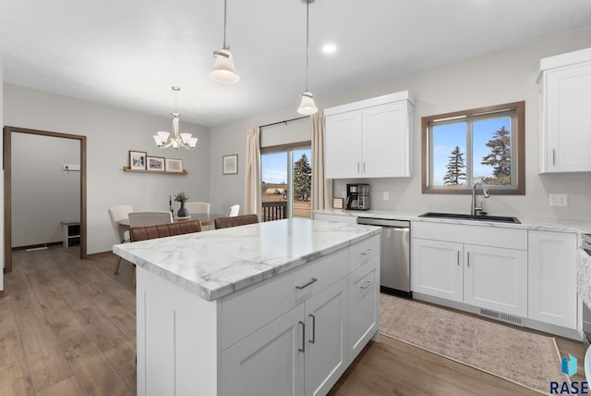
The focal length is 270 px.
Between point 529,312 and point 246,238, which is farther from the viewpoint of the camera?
point 529,312

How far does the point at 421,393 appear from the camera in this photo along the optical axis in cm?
160

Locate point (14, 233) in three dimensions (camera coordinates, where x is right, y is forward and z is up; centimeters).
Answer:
(-529, 511, -67)

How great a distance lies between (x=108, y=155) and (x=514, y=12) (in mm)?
5709

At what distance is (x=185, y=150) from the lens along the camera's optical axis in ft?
19.2

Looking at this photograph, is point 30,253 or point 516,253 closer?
point 516,253

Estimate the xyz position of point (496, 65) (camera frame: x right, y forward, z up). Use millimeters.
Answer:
(2109, 2855, 1391)

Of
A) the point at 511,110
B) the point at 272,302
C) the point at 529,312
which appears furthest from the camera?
the point at 511,110

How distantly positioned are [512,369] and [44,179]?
761cm

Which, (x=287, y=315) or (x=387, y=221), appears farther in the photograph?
(x=387, y=221)

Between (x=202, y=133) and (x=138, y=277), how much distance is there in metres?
5.39

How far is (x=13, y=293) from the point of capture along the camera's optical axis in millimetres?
3047

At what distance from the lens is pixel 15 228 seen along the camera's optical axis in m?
5.13

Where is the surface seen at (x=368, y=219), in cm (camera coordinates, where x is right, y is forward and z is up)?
(84, 311, -25)

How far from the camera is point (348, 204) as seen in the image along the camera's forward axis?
372 cm

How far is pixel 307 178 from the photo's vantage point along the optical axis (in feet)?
15.2

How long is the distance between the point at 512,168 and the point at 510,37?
4.19 ft

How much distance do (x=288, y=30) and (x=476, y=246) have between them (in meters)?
2.62

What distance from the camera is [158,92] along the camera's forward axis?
4082 millimetres

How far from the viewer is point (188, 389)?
99 centimetres

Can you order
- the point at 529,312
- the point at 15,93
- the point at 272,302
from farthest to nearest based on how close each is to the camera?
the point at 15,93 > the point at 529,312 > the point at 272,302

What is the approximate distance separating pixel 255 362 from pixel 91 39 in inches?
128

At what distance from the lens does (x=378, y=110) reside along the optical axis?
3295 mm
